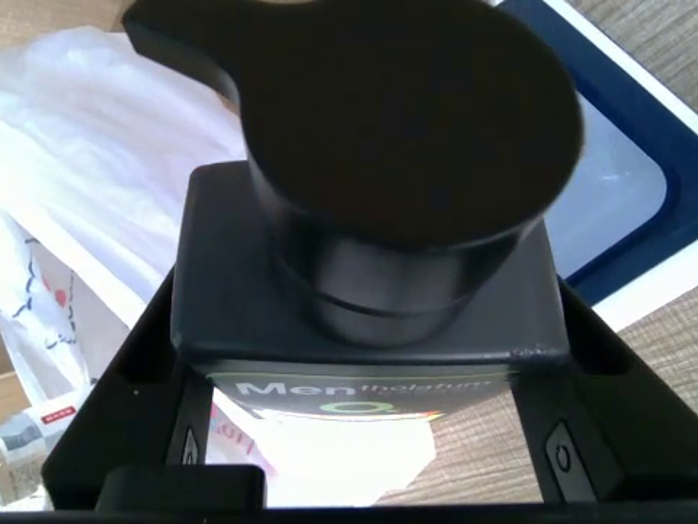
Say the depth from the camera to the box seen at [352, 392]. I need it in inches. That's 3.6 inches.
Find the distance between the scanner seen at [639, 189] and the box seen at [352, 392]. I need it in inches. roughly 5.0 inches
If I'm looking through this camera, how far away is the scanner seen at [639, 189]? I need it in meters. Roughly 0.162 meters.
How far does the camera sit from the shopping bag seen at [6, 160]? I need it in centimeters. Roughly 19.6 centimeters from the viewpoint.
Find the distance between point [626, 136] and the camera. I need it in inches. I'd estimate 6.4 inches.
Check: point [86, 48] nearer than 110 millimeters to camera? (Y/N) N.
